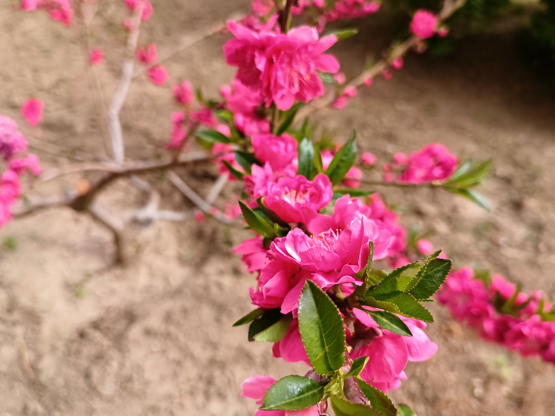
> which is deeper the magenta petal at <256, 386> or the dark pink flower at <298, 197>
the dark pink flower
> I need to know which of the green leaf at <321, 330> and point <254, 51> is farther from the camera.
point <254, 51>
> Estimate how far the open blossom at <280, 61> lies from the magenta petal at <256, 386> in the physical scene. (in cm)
about 11.8 cm
